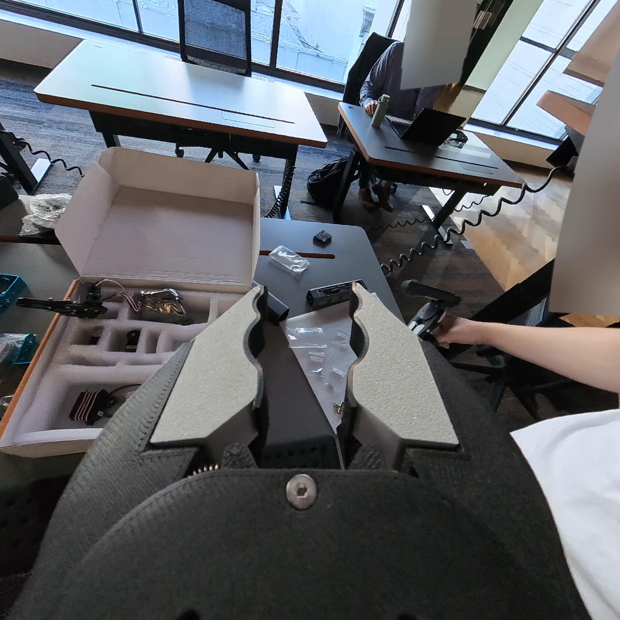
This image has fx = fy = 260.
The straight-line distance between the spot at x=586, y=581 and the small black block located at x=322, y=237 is eighty-one centimetres.
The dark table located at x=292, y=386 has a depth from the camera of fifty-five centimetres.
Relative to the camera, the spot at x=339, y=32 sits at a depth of two hundred sixty-nine centimetres.
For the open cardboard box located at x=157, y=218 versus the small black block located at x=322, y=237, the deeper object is the small black block.
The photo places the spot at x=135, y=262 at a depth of fifty-four centimetres.
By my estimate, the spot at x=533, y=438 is thirty-five centimetres from the camera.
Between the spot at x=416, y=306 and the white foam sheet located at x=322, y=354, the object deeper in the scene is the spot at x=416, y=306.
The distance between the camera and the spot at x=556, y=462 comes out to thirty centimetres.
